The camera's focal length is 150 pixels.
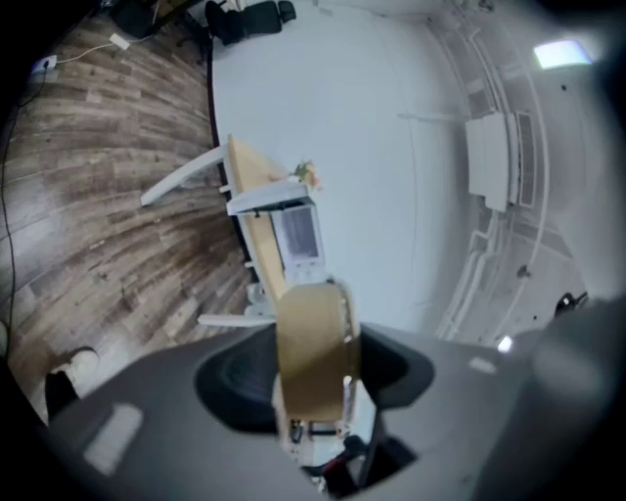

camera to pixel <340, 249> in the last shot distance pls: 168 cm.
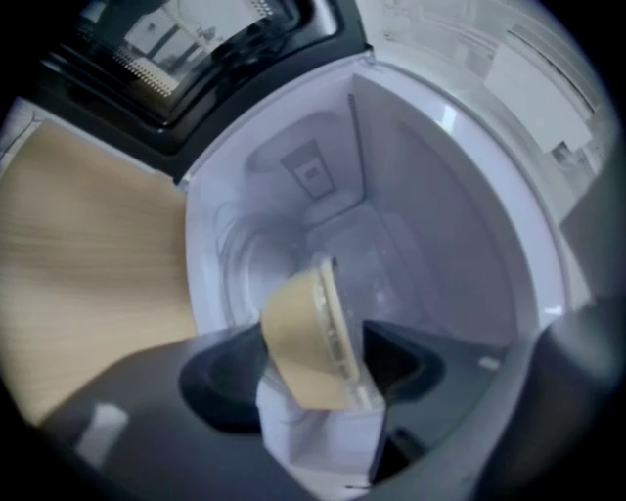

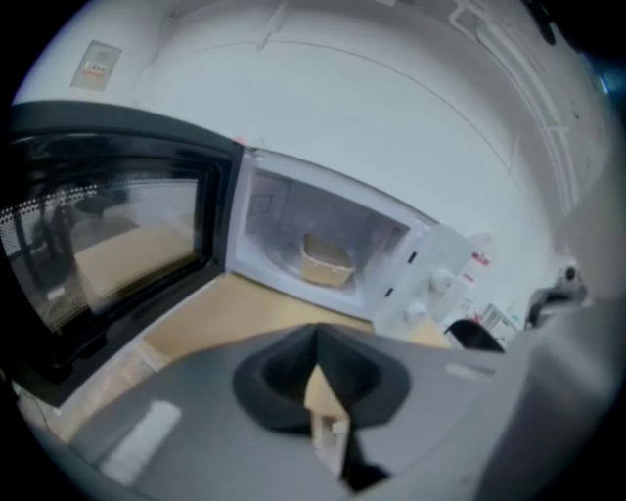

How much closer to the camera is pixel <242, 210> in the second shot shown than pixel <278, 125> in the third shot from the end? 101 cm.
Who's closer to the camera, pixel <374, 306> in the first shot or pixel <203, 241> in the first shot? Pixel <203, 241> in the first shot.
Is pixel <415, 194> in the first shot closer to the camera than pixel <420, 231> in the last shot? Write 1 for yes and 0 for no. 0
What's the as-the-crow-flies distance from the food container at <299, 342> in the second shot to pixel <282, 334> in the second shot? 1 cm.
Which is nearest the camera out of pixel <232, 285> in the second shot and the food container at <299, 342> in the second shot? The food container at <299, 342> in the second shot.
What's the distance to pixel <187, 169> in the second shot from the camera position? 11 cm.
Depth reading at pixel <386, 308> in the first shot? 209 cm.
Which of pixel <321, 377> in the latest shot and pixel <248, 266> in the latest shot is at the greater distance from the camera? Pixel <248, 266> in the latest shot.
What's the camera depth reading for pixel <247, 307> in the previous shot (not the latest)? 11 cm.
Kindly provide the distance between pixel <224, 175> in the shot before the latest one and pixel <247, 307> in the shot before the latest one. 13 cm.
